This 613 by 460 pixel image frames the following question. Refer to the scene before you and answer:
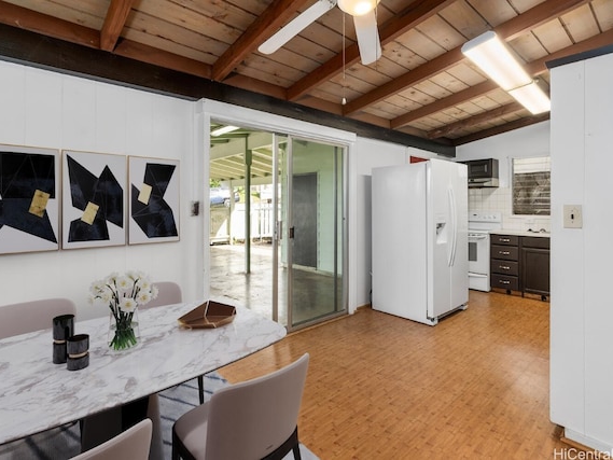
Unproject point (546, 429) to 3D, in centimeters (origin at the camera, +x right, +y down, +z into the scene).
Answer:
(145, 121, 209)

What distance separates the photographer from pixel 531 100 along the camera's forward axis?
13.0 ft

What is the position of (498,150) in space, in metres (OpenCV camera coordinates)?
(3.26, -1.36, 5.85)

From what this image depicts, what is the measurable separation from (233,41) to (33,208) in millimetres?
1824

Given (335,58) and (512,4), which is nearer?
(512,4)

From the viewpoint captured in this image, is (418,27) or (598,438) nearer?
(598,438)

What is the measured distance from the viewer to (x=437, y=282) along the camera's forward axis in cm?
395

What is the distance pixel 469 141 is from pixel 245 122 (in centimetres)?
455

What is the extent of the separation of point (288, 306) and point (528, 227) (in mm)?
4299

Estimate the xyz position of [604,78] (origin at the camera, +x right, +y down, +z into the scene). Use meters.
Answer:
(1.59, -0.81, 1.85)

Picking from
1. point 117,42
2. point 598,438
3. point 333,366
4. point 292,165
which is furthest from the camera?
point 292,165

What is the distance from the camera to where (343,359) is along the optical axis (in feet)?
9.99

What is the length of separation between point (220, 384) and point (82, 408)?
1.64 meters

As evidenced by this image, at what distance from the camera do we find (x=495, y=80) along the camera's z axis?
3.20 metres

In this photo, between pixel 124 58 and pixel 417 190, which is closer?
pixel 124 58

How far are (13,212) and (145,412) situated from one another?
1.58 meters

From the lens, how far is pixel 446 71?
3484 mm

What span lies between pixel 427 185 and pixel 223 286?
383 cm

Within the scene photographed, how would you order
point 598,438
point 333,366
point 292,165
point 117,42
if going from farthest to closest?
1. point 292,165
2. point 333,366
3. point 117,42
4. point 598,438

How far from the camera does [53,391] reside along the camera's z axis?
113 centimetres

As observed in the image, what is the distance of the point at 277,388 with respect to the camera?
3.64 feet

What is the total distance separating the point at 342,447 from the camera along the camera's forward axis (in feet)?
6.28

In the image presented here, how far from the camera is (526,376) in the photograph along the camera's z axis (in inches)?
108
